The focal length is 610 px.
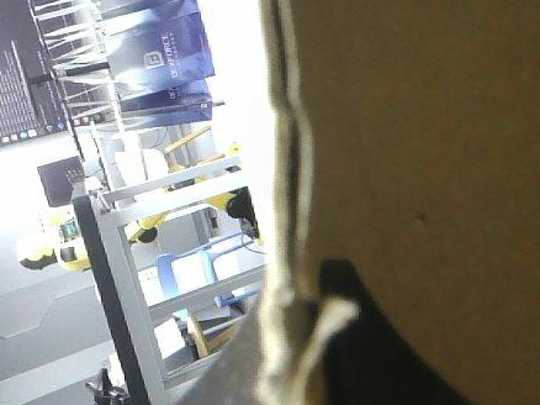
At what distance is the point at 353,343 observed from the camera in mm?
87

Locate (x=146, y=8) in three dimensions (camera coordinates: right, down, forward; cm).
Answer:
(-70.3, -110.4, 343.1)

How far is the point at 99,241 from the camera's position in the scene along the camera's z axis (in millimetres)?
2628

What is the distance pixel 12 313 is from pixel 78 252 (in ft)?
2.943

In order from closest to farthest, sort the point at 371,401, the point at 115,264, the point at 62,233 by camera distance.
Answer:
the point at 371,401 < the point at 115,264 < the point at 62,233

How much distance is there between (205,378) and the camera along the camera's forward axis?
0.082 meters

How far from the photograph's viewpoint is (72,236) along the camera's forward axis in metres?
5.139

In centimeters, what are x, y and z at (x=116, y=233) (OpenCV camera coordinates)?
(-64.6, 12.9, 265.6)

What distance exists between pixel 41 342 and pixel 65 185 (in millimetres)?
1425

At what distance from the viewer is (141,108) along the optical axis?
3.543 metres

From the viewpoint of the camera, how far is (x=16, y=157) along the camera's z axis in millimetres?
5244

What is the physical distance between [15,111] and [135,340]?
3.216m

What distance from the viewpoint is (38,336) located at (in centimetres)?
561.2

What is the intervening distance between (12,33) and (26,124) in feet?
2.456

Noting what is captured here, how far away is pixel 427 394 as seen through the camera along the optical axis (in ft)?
0.243

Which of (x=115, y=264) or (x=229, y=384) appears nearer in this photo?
(x=229, y=384)

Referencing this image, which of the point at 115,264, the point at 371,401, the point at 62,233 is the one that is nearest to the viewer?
the point at 371,401

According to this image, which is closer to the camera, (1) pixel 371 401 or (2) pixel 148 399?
(1) pixel 371 401

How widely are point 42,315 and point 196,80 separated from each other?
3043mm

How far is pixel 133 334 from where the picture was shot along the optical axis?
2662 millimetres

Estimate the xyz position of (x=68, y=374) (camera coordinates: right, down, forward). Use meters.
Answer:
(-1.757, 1.494, 5.688)

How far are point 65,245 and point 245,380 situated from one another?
17.392ft
